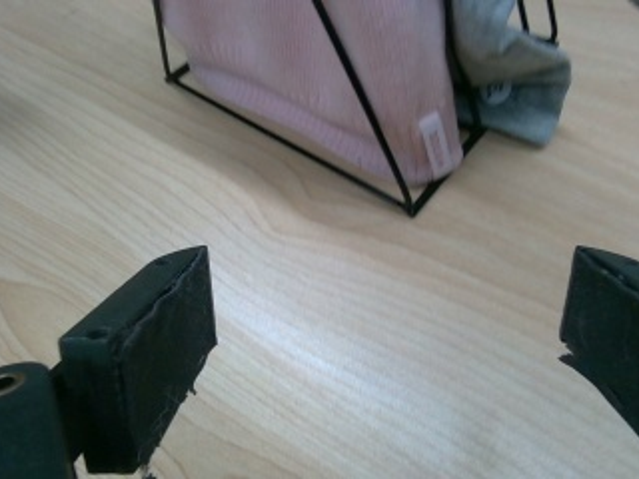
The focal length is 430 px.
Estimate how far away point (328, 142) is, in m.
0.229
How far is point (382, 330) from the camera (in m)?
0.176
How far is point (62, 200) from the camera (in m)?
0.231
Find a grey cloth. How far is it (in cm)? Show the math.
Position in the image: (518, 66)
Opposite edges: (466, 72), (570, 72)
Size in the image = 570 - 466 = 104 px
Physical size: about 4.6 cm
Depth = focal length * physical size / size in the image = 430 * 4.6 / 104 = 19.0 cm
